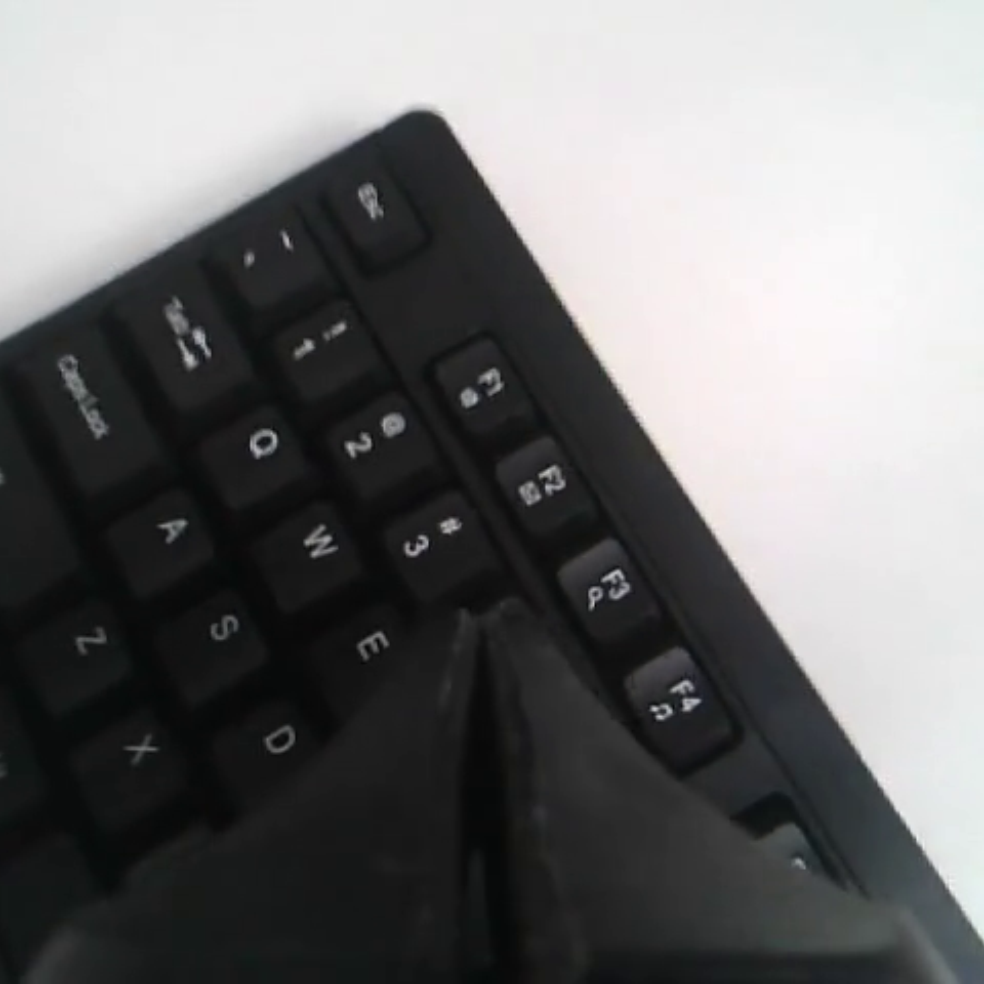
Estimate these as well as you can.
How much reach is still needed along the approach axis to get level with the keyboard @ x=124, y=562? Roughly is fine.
4 cm
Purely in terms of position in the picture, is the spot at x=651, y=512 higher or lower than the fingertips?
Higher
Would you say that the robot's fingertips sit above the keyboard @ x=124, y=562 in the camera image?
No
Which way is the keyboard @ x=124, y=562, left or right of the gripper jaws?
Left
